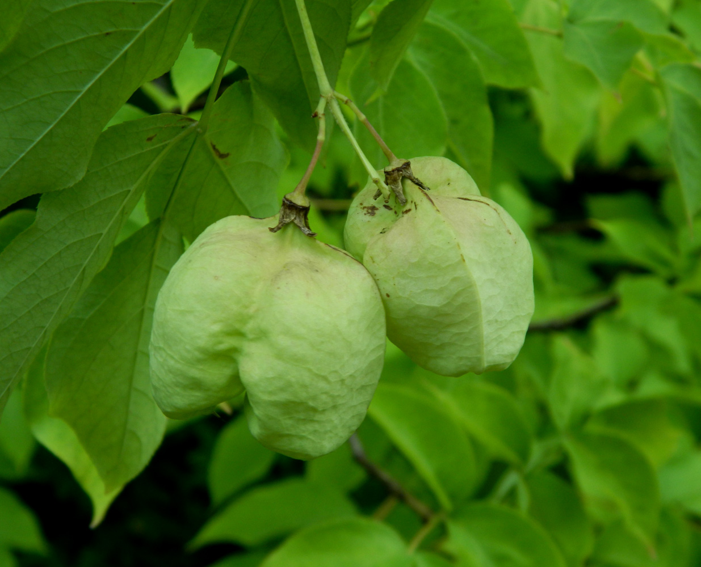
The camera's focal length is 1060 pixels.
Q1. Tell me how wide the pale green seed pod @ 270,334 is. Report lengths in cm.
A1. About 3.3 centimetres.

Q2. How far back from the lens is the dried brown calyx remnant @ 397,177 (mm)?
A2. About 158 millimetres.

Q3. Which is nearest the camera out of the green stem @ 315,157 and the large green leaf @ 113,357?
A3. The green stem.

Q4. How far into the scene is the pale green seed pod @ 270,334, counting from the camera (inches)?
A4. About 5.8 inches.

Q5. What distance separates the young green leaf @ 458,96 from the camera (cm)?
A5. About 21.4 centimetres.

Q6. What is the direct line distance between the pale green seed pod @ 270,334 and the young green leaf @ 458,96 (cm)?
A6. About 8.7 centimetres.

